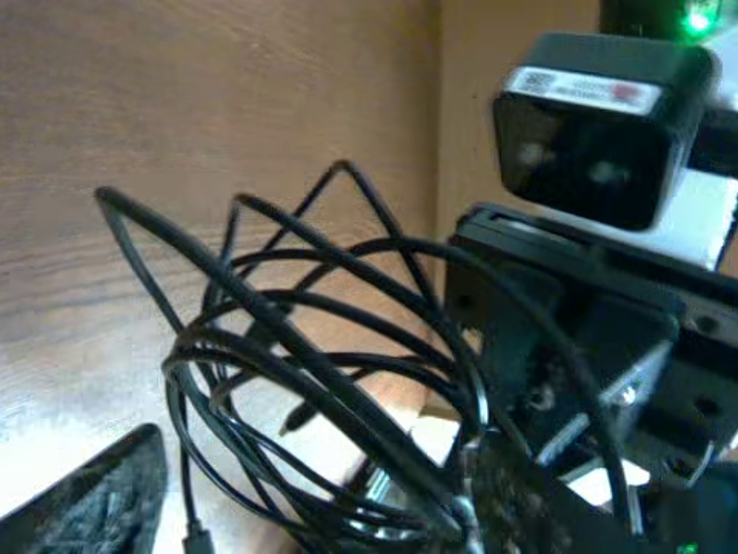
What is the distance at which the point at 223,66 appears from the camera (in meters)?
0.337

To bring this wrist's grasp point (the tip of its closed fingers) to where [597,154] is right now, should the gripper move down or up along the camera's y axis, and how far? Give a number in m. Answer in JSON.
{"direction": "up", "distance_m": 0.064}

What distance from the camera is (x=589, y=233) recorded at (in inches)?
6.68

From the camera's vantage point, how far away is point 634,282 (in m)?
0.149

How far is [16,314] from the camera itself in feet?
0.689

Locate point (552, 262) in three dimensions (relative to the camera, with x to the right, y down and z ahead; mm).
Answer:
(56, -5, 158)

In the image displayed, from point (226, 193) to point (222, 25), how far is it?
113 mm

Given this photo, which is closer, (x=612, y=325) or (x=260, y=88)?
(x=612, y=325)

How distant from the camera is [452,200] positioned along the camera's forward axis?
981 mm

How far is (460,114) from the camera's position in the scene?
96.5cm

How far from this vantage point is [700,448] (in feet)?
0.549

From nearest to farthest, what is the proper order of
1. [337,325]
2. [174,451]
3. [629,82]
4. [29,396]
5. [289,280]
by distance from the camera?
[629,82], [29,396], [174,451], [289,280], [337,325]

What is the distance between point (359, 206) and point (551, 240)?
0.433 metres

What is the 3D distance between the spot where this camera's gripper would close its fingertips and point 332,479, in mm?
511

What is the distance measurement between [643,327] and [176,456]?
284 mm

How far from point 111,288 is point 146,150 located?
0.268 feet

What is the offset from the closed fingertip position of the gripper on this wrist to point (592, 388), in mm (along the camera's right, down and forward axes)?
(66, -5, 38)

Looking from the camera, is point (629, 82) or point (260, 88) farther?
point (260, 88)

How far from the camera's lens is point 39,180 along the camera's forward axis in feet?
0.710

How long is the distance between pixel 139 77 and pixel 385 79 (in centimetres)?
43.3

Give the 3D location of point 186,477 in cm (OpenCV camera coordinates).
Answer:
(-11.8, 13.0, 31.4)

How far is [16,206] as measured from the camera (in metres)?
0.207

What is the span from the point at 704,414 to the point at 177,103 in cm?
29.9

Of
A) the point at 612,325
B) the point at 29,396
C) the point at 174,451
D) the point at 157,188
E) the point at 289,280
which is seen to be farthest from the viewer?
the point at 289,280

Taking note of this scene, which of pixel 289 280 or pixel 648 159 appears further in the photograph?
pixel 289 280

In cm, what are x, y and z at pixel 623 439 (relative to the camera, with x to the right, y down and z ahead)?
(8.4, 5.4, 17.1)

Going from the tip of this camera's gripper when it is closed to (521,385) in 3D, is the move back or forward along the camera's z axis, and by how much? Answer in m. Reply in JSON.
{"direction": "forward", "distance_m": 0.053}
